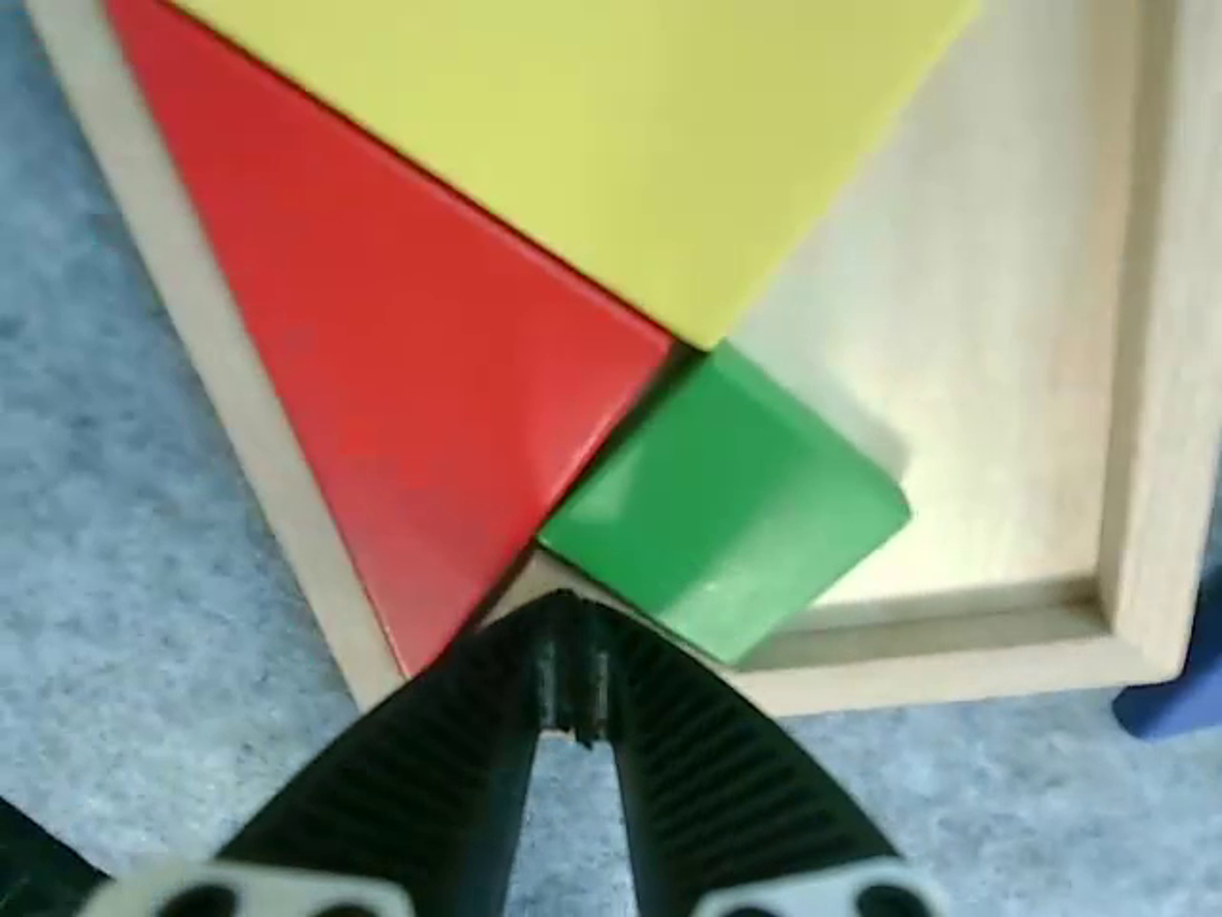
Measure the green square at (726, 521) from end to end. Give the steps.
Real span: about 3.5 cm
Opposite edges: (646, 612), (820, 417)
Apparent span = sqrt((820 - 646)^2 + (612 - 417)^2) = 261 px
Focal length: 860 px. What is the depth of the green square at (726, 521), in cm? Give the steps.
Distance from the camera = focal length * real span / apparent span = 860 * 3.5 / 261 = 11.5 cm
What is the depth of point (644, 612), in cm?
11.7
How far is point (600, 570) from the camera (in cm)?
11.4
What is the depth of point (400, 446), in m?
0.107
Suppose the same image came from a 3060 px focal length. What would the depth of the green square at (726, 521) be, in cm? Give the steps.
Distance from the camera = focal length * real span / apparent span = 3060 * 3.5 / 261 = 41.0 cm
